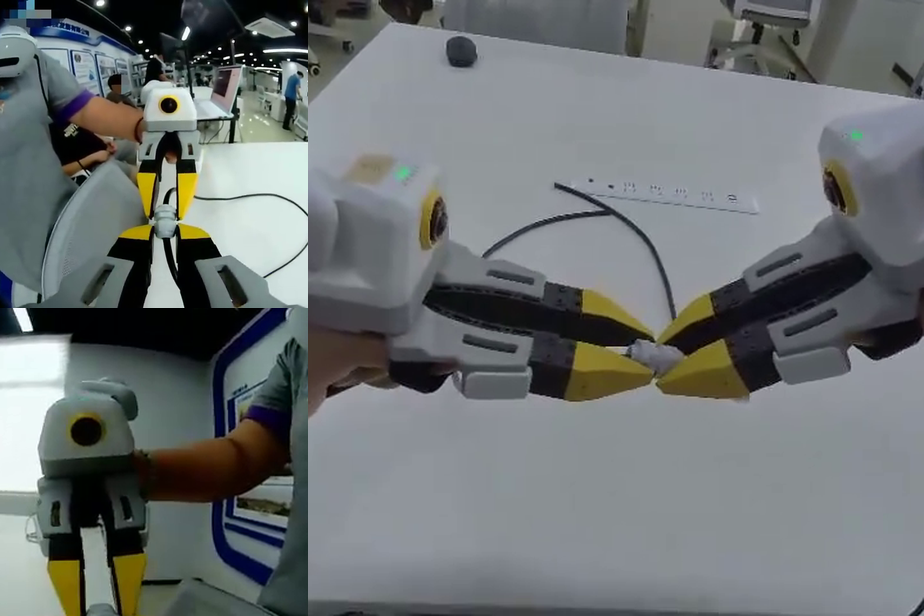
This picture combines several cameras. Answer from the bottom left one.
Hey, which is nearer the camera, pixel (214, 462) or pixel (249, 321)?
pixel (214, 462)
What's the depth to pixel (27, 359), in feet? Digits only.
8.1
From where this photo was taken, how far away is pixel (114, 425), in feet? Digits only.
0.6
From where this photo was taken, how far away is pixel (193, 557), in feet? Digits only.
8.5
